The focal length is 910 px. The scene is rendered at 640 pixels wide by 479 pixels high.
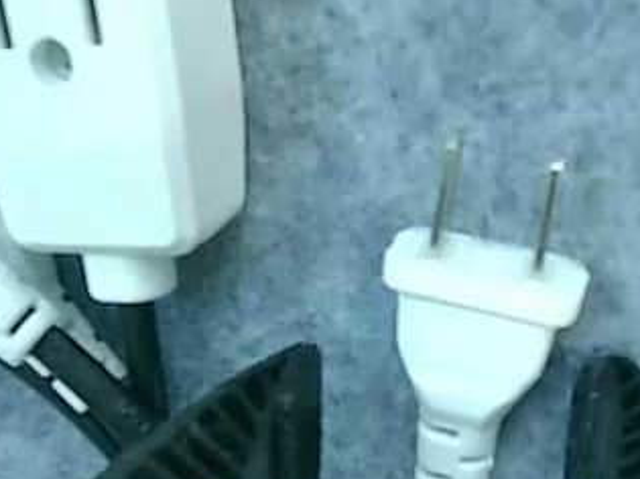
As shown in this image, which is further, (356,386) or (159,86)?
(356,386)

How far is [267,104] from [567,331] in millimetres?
49

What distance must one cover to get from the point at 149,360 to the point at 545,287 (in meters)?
0.057

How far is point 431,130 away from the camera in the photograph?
11.3 cm

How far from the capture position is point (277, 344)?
13.1cm

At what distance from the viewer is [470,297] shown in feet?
0.351

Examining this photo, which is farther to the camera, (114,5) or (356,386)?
(356,386)

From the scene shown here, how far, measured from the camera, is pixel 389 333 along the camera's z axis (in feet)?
0.407

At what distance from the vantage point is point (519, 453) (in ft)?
0.404

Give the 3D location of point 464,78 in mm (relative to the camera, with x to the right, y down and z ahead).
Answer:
(17, -20, 110)

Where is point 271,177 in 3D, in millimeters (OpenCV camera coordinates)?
(-6, -8, 123)

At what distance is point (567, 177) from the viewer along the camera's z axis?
10.9cm

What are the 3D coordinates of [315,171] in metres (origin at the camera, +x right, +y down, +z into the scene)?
(-0.001, -0.009, 0.120)

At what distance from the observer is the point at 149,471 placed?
0.325 ft

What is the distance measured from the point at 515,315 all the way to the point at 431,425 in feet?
0.070

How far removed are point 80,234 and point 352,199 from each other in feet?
0.111

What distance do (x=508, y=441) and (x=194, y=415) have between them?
0.044 m

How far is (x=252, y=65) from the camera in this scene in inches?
4.68

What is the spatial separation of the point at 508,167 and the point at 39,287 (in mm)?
64

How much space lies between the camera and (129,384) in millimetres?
132
